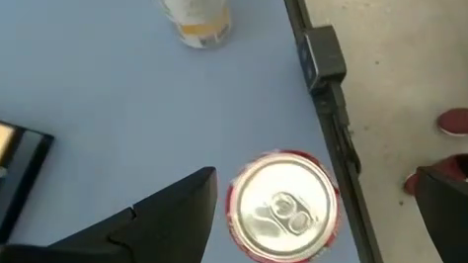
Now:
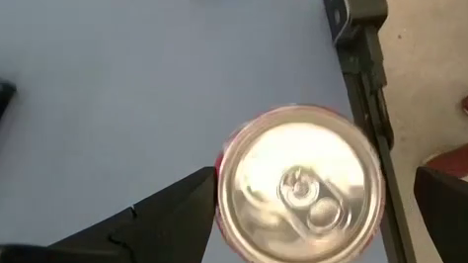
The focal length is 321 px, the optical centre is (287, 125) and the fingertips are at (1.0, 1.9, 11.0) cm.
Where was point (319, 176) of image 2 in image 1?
[295, 197]
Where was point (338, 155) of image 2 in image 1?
[308, 183]
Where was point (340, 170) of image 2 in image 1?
[309, 193]
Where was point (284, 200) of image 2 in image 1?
[274, 213]
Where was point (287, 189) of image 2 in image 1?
[275, 206]
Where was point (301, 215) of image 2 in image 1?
[285, 223]
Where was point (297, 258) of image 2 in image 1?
[280, 254]
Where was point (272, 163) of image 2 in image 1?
[265, 190]
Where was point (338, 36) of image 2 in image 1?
[311, 87]
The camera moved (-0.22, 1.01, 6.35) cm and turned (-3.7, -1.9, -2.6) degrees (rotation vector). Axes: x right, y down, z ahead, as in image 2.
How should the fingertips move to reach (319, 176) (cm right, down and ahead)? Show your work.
In image 1: (295, 197)
Lens distortion: small
Corrected for the turn = (295, 197) rotated by (3.7, 1.9, 2.6) degrees = (303, 176)
Disparity in x = 303 - 319 = -16 px
Pixels from centre = 303 - 287 = 16 px
Depth = (focal length × move right - pixels from centre × move ahead) / disparity = (321 × (-0.22) - 16 × 6.35) / (-16) = (-70.62 - 101.6) / (-16) = -172.22 / (-16) = 10.8 cm
Right of the camera = (x - centre x) × depth / focal length = (319 - 287) × 10.8 / 321 = 1.1 cm
Down from the camera = (y - centre y) × depth / focal length = (176 - 125) × 10.8 / 321 = 1.7 cm
Offset = (right, down, depth) - fingertips = (1.1, 1.7, 10.8) - (1.0, 1.9, 11.0) = (0.1, -0.2, -0.2) cm
Is that point where the fingertips would close? yes
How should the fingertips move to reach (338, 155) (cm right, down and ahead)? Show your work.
In image 1: (308, 183)
Lens distortion: small
Corrected for the turn = (308, 183) rotated by (3.7, 1.9, 2.6) degrees = (316, 163)
Disparity in x = 316 - 338 = -22 px
Pixels from centre = 316 - 287 = 29 px
Depth = (focal length × move right - pixels from centre × move ahead) / disparity = (321 × (-0.22) - 29 × 6.35) / (-22) = (-70.62 - 184.15) / (-22) = -254.77 / (-22) = 11.6 cm
Right of the camera = (x - centre x) × depth / focal length = (338 - 287) × 11.6 / 321 = 1.8 cm
Down from the camera = (y - centre y) × depth / focal length = (155 - 125) × 11.6 / 321 = 1.1 cm
Offset = (right, down, depth) - fingertips = (1.8, 1.1, 11.6) - (1.0, 1.9, 11.0) = (0.8, -0.8, 0.6) cm
Is that point where the fingertips would close? maybe
